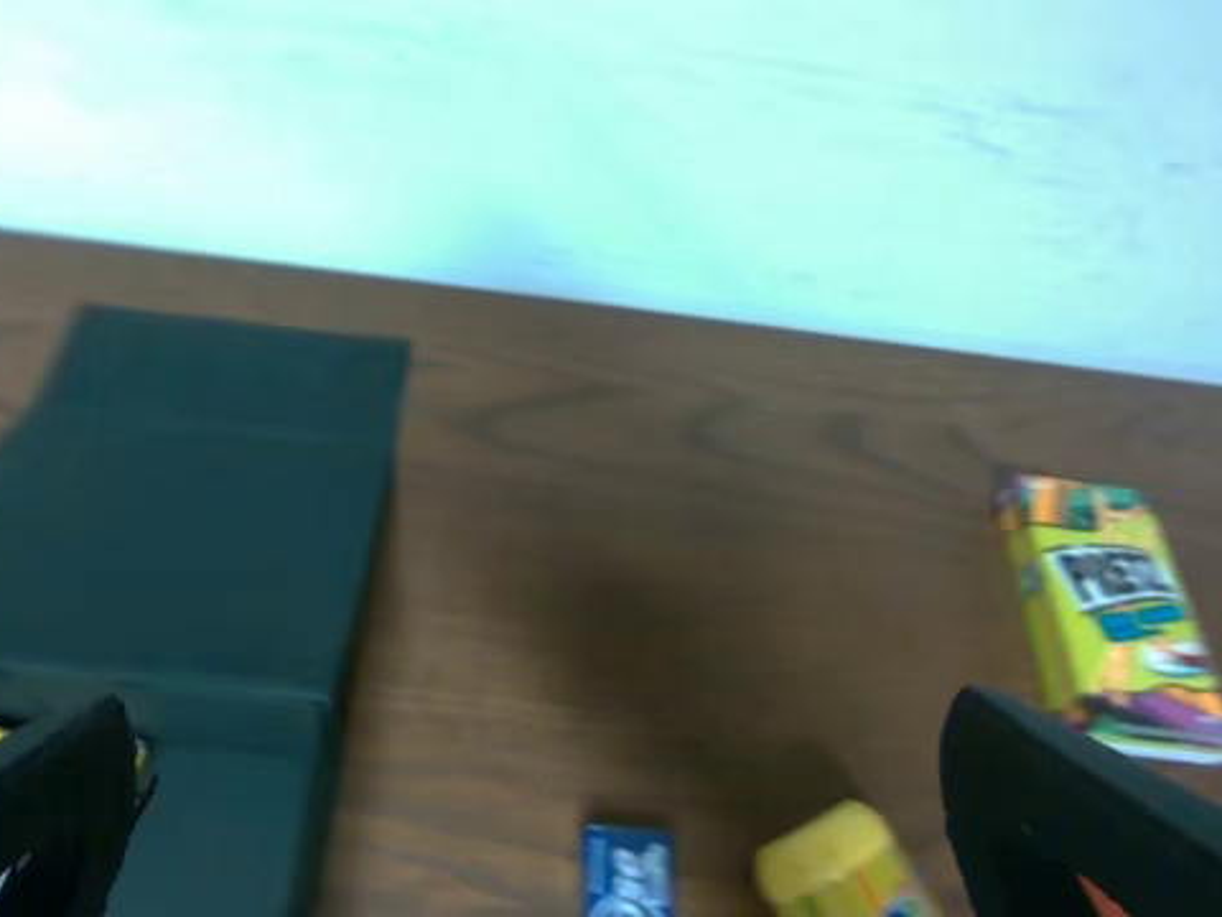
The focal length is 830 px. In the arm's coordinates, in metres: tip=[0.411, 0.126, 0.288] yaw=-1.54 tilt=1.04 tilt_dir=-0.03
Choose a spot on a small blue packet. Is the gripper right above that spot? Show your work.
Small blue packet: at (630, 869)
Where the gripper would land: below the picture
Gap right in the picture ≈ 0.071 m
Gap up in the picture ≈ 0.031 m
Picture right, in the arm's axes = (cos(yaw), sin(yaw)) = (cos(-1.54), sin(-1.54)) = (0.031, -1.000)
Picture up, in the arm's axes = (-sin(yaw), cos(yaw)) = (1.000, 0.031)
Move = gap right × picture right + gap up × picture up = 0.071 × (0.031, -1.000) + 0.031 × (1.000, 0.031) = (0.033, -0.070) m
Goal = tip + move = (0.411, 0.126) + (0.033, -0.070) = (0.444, 0.056) m
Distance to move = √(0.033² + (-0.070)²) = 0.077 m
Lined up (within 0.02 m)? 0.077 ≥ 0.02, so no
